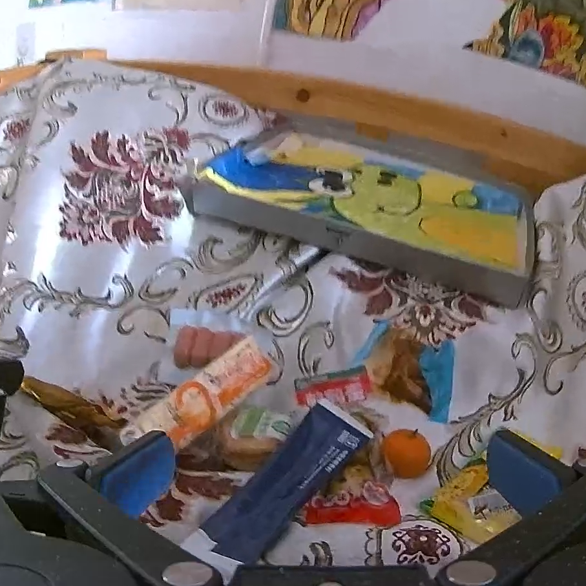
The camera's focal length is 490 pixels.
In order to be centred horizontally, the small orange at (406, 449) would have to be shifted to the left.
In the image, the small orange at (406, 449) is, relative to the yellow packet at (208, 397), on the right.
